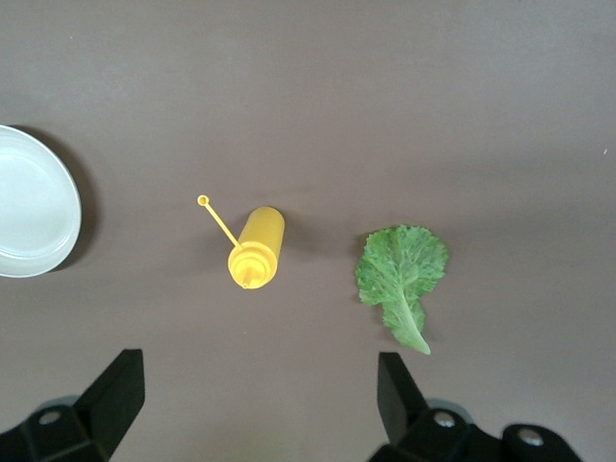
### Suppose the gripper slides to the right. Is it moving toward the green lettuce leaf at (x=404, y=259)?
Yes

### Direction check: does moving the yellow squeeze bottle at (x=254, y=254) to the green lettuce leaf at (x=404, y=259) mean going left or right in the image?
Right

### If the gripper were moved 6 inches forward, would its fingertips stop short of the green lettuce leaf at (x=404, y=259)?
Yes

